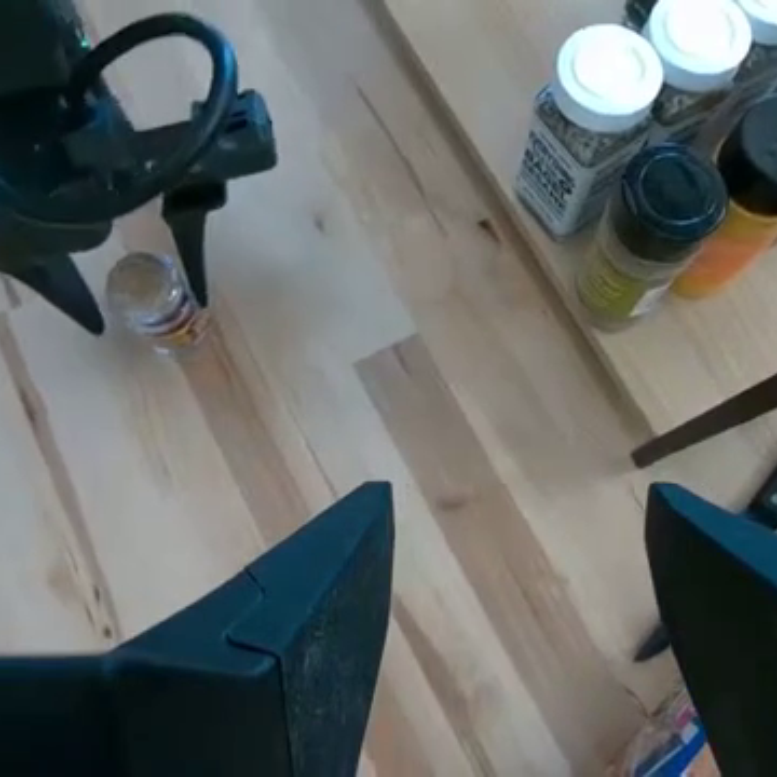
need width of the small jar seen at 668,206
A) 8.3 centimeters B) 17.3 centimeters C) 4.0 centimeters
C
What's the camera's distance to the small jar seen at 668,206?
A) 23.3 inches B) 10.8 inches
B
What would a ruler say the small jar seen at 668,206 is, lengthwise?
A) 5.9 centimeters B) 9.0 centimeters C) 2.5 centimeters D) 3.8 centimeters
B
